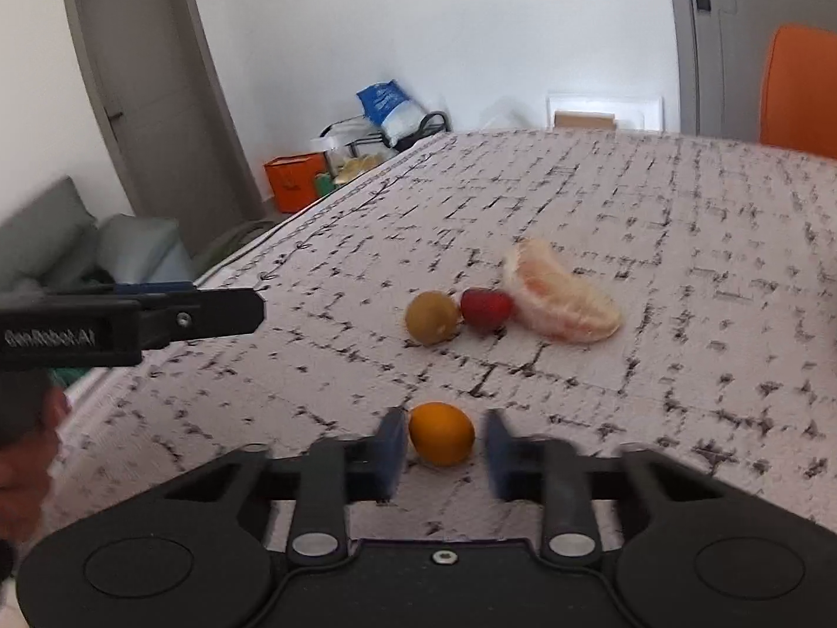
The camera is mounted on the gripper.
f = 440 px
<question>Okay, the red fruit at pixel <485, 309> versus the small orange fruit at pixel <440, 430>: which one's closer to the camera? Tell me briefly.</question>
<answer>Pretty sure it's the small orange fruit.</answer>
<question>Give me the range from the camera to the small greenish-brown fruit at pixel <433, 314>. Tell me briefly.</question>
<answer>I'd estimate 0.212 meters.</answer>
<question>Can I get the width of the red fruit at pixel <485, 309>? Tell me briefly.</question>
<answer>0.025 meters, roughly.</answer>
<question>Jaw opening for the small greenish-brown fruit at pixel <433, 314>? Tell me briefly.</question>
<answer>About 0.027 meters.</answer>
